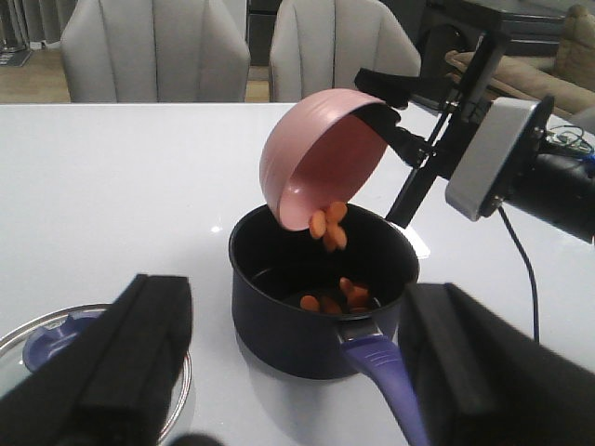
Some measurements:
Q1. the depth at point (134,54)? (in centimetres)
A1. 125.8

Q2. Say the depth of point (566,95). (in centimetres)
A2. 145.9

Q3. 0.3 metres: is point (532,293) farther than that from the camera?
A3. Yep

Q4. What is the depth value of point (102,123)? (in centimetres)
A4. 79.3

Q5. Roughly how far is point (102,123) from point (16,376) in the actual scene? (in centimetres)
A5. 51.8

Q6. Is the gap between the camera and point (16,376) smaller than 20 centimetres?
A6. Nope

